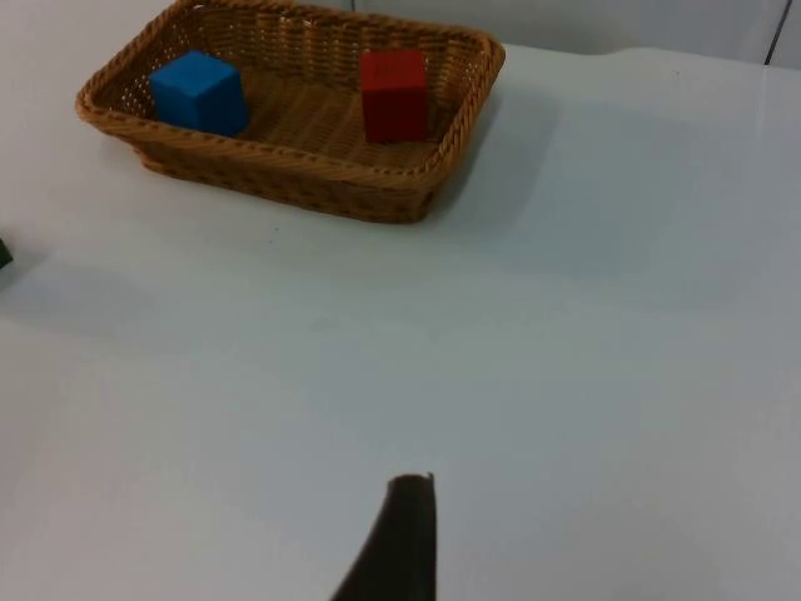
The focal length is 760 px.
Would a person facing the camera see the solid red cube @ (x=393, y=75) to the right of the blue cube @ (x=195, y=90)? Answer: No.
Starting from the centre of the picture, which direction leads away from the blue cube @ (x=195, y=90), right or left? Answer: Right.
